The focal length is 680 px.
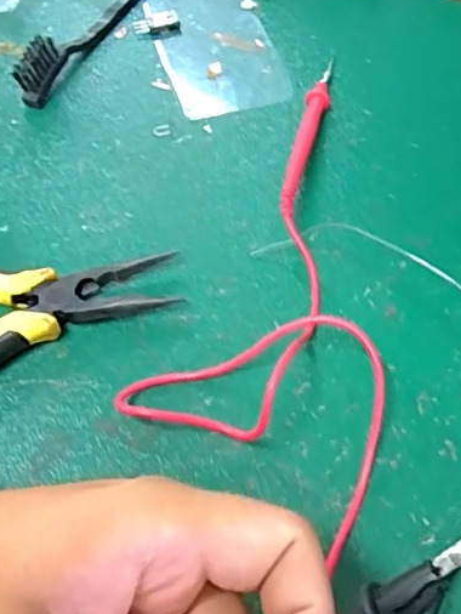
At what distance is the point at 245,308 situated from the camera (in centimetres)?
32.5

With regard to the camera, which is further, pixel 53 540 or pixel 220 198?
pixel 220 198

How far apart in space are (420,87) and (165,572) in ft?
1.055

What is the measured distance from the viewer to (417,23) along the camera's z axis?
1.404 ft

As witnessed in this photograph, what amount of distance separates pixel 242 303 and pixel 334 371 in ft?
0.186

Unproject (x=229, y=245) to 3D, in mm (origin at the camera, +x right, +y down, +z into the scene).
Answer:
(0, -31, 345)

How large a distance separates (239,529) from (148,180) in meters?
0.232

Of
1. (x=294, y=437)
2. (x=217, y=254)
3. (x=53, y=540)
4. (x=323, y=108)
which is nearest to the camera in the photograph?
(x=53, y=540)

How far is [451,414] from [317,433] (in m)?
0.057

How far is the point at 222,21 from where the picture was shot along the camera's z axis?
17.29 inches

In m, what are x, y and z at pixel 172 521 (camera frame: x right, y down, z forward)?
(-0.014, 0.054, 0.181)

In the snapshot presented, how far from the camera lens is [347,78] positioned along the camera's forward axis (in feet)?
1.349

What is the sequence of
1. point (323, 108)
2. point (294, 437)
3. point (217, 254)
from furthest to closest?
1. point (323, 108)
2. point (217, 254)
3. point (294, 437)

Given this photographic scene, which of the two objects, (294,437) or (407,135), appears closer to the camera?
(294,437)

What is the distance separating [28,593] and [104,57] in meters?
0.340

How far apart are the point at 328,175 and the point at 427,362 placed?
127 millimetres

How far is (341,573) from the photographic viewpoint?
0.854ft

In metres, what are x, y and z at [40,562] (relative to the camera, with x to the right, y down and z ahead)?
(-0.045, 0.061, 0.176)

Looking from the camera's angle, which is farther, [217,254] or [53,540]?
[217,254]

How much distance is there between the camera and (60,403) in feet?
1.011

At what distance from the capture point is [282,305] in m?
0.324

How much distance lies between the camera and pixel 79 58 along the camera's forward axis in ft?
1.380

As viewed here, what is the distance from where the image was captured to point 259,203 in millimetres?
358
